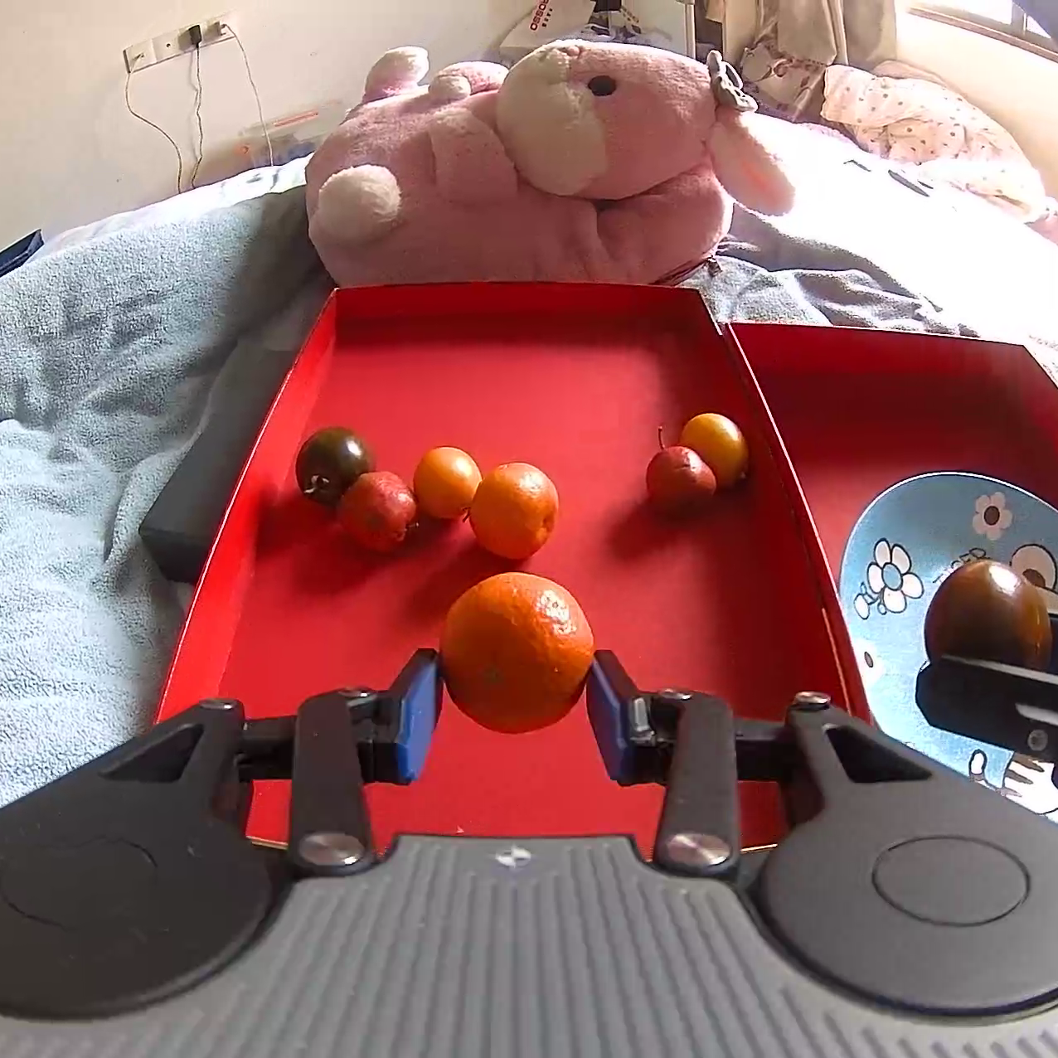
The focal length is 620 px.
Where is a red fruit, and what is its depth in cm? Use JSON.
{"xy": [379, 511], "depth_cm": 25.5}
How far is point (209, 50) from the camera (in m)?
1.267
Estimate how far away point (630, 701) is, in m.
0.117
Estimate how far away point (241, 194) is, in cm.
80.9
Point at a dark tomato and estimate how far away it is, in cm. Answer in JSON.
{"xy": [333, 463], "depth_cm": 26.9}
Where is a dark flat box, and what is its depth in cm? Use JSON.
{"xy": [203, 498], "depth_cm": 30.0}
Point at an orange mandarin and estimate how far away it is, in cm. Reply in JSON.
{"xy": [518, 652], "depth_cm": 14.3}
